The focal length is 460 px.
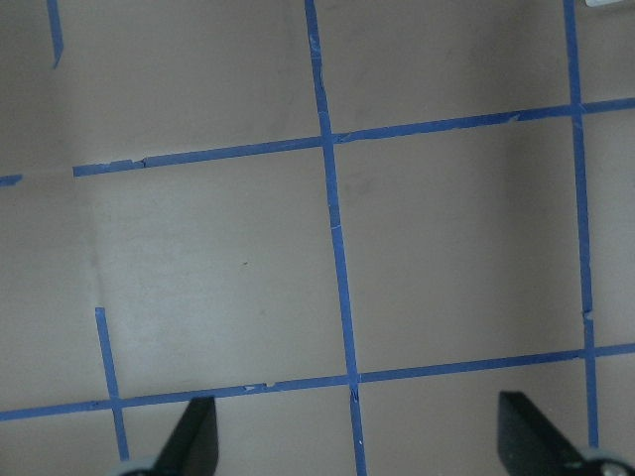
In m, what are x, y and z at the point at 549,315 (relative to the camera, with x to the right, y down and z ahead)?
(0.229, 0.078, 0.461)

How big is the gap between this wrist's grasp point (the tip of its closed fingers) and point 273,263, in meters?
0.307

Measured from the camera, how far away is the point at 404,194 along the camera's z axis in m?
0.450

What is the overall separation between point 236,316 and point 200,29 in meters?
0.281

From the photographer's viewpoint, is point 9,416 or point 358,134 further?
point 9,416

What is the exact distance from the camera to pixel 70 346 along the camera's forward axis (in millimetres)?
474

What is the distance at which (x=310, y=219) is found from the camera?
454mm

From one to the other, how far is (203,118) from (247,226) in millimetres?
112

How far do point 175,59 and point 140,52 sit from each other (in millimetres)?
34

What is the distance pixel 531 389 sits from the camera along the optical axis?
1.542 feet

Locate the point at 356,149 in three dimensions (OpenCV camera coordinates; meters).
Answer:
(0.036, -0.086, 0.446)

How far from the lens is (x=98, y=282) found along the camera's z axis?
46.6cm

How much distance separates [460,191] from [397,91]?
11.4 cm

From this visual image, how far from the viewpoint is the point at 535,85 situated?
17.14 inches

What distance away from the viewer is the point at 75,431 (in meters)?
0.485

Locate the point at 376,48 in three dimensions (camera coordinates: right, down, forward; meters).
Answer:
(0.054, -0.179, 0.434)

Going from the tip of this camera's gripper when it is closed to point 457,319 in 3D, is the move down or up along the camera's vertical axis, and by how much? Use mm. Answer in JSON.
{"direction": "down", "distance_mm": 24}

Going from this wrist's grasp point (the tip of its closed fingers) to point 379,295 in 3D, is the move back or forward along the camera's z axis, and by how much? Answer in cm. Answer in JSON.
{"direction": "forward", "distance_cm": 30.2}

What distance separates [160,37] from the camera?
43.7 centimetres

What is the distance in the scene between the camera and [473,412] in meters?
0.474

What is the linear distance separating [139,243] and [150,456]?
22.7cm

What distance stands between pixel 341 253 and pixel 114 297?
23.4 cm

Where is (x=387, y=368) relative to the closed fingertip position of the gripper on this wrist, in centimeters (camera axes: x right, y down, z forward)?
(5.7, 7.5, 31.0)

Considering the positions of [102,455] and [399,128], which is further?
[102,455]
